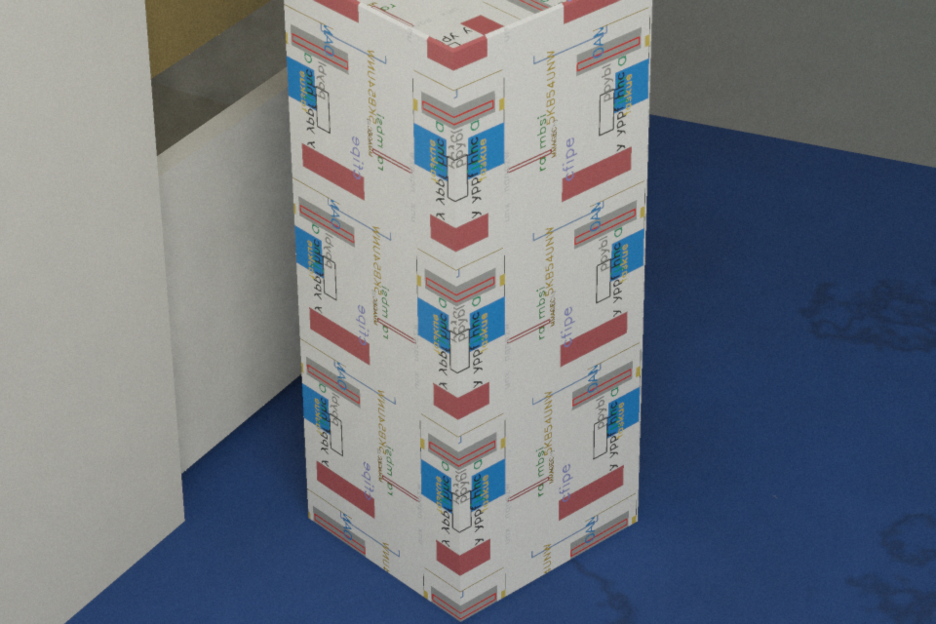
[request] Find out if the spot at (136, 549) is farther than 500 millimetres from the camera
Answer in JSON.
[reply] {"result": true}
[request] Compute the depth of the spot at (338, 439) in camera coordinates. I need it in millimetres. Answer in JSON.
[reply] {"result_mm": 834}
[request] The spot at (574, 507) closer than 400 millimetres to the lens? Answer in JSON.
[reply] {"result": false}
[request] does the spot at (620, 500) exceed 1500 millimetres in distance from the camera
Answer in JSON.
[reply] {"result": false}
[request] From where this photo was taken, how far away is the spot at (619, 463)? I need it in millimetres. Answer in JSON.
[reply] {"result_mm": 843}
